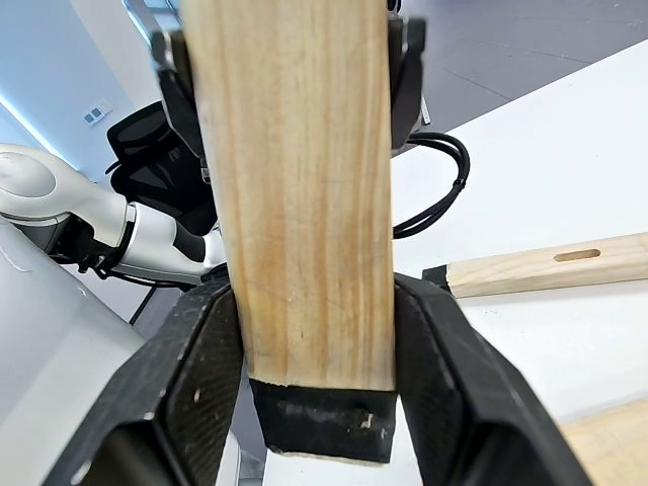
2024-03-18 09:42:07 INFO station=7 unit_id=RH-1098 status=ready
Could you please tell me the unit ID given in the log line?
RH-1098
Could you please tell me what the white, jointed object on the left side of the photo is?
A robot arm
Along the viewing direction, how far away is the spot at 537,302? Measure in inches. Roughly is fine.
10 inches
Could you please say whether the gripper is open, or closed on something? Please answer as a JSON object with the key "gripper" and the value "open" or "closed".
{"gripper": "closed"}
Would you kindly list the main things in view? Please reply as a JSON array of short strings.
["wooden piece with a black end held upright", "black gripper fingers", "wooden piece with a slot lying on the table", "white tabletop", "white robot arm", "black cables", "black chair", "grey floor"]
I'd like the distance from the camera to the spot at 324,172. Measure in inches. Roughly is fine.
3 inches
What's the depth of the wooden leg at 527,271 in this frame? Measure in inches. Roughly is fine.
10 inches
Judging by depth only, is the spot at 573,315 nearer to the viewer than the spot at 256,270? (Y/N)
N
